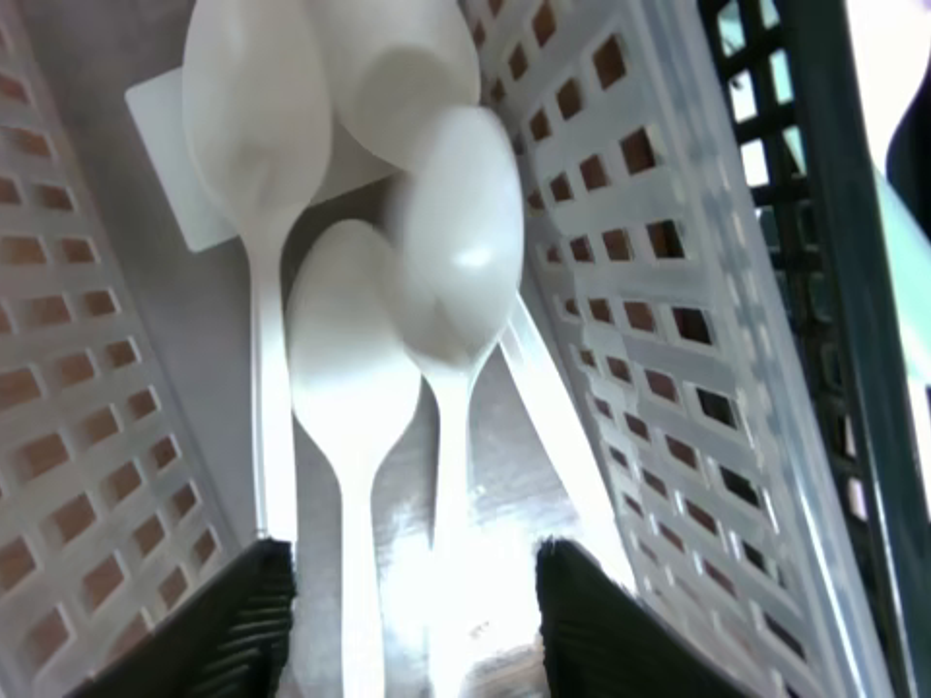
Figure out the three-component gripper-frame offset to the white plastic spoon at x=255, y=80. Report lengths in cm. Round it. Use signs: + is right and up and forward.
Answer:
(-4, 6, 9)
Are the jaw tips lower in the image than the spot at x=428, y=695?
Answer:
no
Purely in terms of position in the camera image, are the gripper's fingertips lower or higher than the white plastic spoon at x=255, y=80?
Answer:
lower
